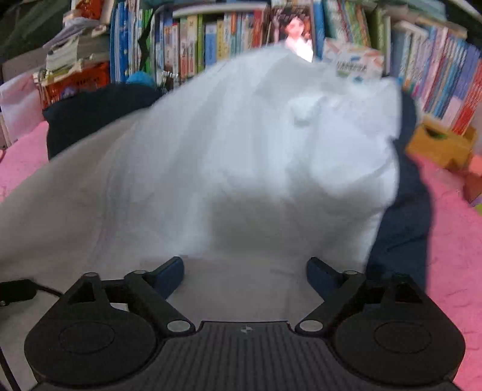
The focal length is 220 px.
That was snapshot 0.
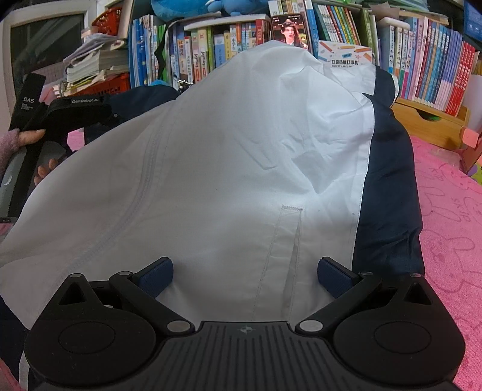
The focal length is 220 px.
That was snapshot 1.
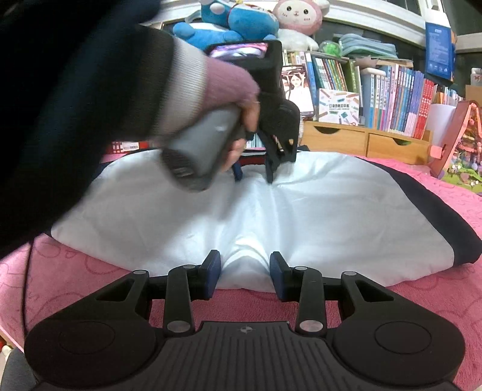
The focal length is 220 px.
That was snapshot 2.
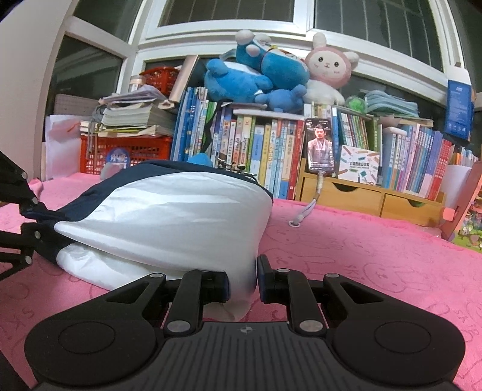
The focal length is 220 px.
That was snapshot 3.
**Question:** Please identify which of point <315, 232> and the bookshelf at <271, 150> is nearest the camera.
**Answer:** point <315, 232>

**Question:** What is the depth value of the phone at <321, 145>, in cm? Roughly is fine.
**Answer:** roughly 57 centimetres

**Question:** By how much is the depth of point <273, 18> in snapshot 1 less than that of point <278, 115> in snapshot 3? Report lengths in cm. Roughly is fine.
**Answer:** 21 centimetres

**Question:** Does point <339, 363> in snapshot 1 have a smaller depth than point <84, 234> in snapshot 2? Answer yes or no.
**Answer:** yes

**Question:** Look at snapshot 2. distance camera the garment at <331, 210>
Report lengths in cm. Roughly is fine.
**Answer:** roughly 20 centimetres

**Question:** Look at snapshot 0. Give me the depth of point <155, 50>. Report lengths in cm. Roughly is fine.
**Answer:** roughly 37 centimetres

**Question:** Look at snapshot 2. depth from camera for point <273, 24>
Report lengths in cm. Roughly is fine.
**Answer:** roughly 47 centimetres

